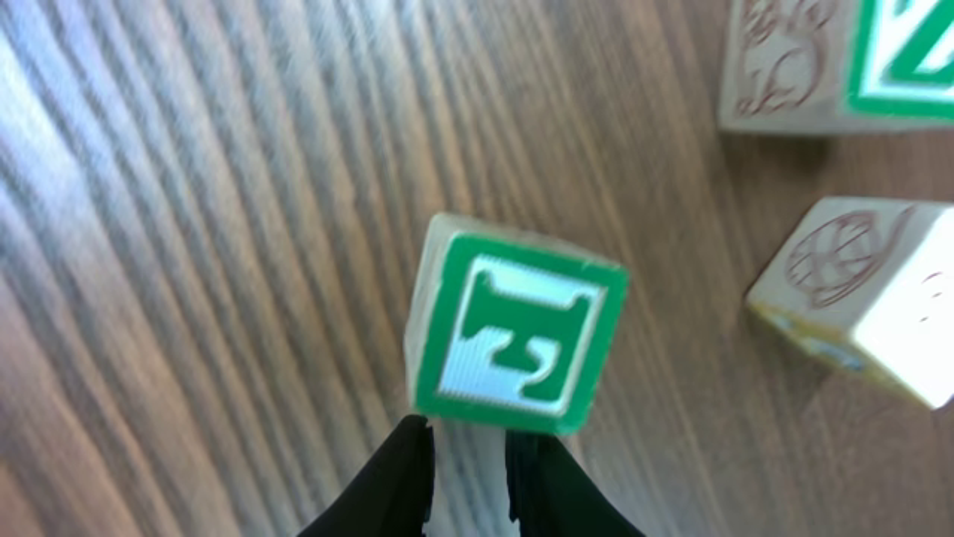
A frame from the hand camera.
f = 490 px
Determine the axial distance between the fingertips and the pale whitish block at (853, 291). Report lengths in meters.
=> Approx. 0.010 m.
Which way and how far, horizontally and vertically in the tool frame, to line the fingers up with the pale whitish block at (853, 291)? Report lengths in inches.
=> Right by 2.9 in; up by 1.1 in.
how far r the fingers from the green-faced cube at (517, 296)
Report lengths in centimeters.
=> Approx. 4.2 cm.
